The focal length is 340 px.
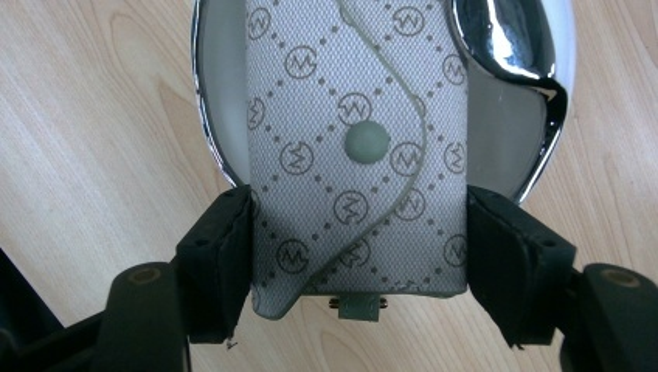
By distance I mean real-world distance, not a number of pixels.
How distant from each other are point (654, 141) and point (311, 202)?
273mm

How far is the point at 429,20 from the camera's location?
0.078 meters

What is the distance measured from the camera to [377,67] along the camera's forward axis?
75mm

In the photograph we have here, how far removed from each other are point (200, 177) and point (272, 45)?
142 millimetres

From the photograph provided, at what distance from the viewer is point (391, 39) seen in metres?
0.076

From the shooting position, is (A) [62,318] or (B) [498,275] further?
(A) [62,318]

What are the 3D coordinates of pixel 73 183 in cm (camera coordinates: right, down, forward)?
(-14.8, -0.1, 19.4)

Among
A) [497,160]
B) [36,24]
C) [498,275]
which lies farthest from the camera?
[36,24]

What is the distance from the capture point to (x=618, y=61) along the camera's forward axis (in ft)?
0.716

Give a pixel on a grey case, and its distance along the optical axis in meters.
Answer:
(357, 101), 0.075 meters

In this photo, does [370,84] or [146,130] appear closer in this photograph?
[370,84]

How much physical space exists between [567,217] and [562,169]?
3.4 cm

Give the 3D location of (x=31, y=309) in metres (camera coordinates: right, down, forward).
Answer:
(-0.205, 0.086, 0.232)

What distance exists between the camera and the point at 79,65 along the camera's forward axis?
0.185m

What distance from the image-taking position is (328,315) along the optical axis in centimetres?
22.2

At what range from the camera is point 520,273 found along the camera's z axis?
68 millimetres

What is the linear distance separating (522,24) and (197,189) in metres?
0.178

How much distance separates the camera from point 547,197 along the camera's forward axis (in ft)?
0.739
